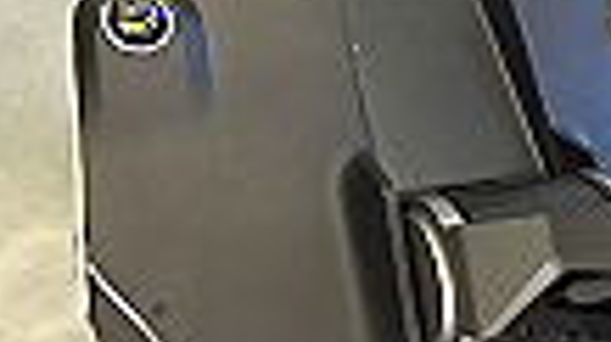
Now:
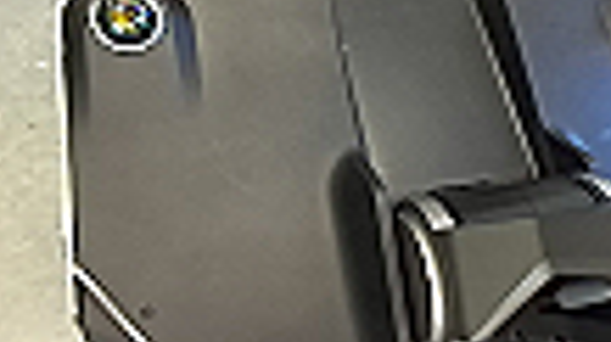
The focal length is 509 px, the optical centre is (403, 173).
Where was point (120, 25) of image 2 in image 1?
[131, 25]
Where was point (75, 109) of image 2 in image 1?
[86, 109]
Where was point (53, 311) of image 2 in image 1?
[62, 311]
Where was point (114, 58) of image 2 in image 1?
[126, 59]
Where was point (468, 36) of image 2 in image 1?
[473, 35]
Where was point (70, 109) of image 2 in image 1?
[81, 109]
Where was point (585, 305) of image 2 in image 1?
[596, 300]
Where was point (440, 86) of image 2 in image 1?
[447, 86]
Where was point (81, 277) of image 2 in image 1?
[93, 276]
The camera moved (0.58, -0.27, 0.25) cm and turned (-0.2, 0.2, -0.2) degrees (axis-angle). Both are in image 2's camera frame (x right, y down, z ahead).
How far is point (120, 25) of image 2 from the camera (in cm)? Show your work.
Same point in image 1: (131, 25)
Lens distortion: small
Corrected for the turn = (131, 25) rotated by (0.2, -0.2, 0.2) degrees = (129, 22)
Parallax in x = 129 − 120 = 9 px, too small to triangulate
Depth by eye ≈ 41.1 cm
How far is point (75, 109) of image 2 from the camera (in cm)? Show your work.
Same point in image 1: (86, 109)
Lens distortion: small
Corrected for the turn = (86, 109) rotated by (0.2, -0.2, 0.2) degrees = (84, 106)
Parallax in x = 84 − 75 = 9 px, too small to triangulate
Depth by eye ≈ 39.7 cm
